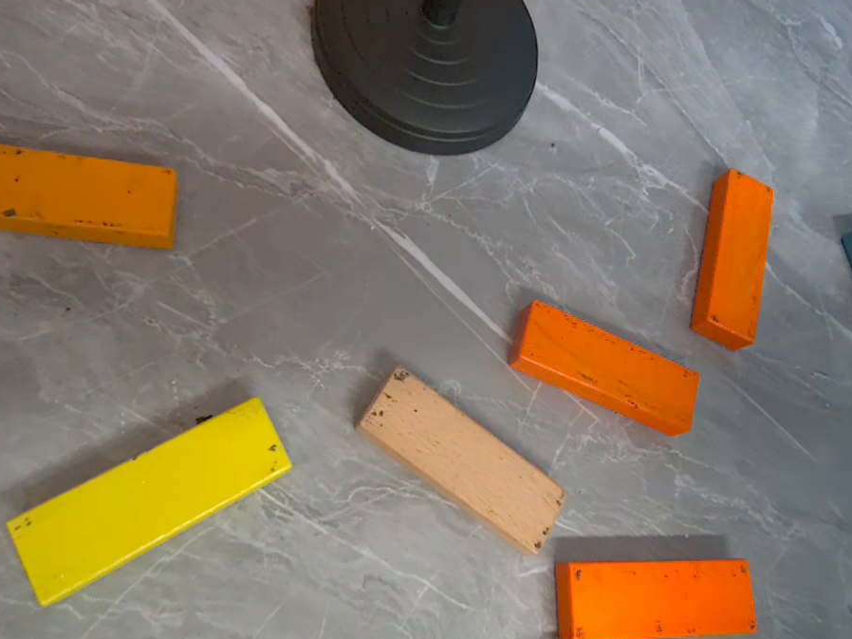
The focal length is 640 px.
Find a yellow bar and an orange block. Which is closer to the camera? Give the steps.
Yellow bar: pixel (182, 480), depth ≈ 22.9 cm
Orange block: pixel (567, 354), depth ≈ 28.8 cm
Compare the depths: 22.9 < 28.8
Answer: yellow bar
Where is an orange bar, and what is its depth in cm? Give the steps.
Location: (726, 314)
Endpoints: (721, 344), (748, 177)
Apparent span = √((748 - 721)² + (344 - 177)²) = 169 px
True span ≈ 9.2 cm
Distance from the camera = focal length · true span / apparent span = 640 · 9.2 / 169 = 34.8 cm
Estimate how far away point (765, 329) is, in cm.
34.3
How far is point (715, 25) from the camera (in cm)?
39.4
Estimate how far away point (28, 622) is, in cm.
21.7
